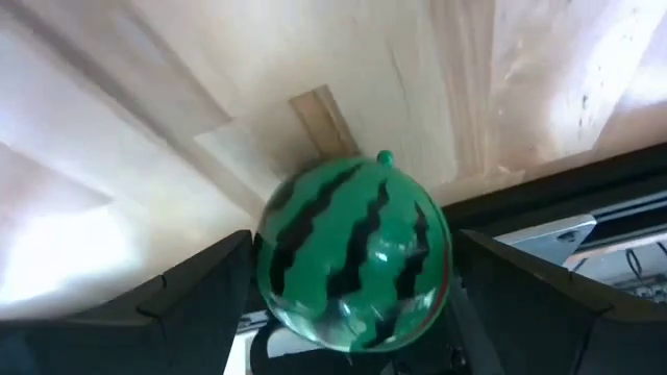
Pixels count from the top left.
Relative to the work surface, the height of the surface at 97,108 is 0 cm.
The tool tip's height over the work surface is 3 cm.
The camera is 7 cm above the work surface.
